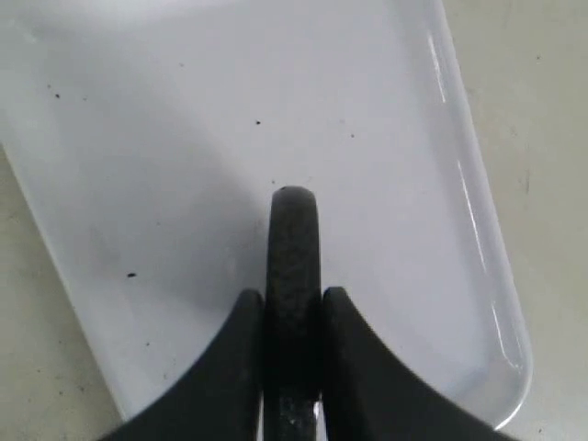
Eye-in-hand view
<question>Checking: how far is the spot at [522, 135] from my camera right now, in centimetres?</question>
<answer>The depth is 25.4 cm.</answer>
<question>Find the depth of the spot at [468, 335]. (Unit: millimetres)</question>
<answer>About 244 mm from the camera.</answer>
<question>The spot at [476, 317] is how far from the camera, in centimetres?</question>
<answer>Somewhere near 24.5 cm.</answer>
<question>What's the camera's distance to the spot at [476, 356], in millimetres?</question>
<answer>It's roughly 247 mm from the lens.</answer>
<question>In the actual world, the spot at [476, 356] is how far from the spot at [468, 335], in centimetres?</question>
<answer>About 1.3 cm.</answer>
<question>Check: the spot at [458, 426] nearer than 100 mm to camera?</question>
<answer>yes</answer>
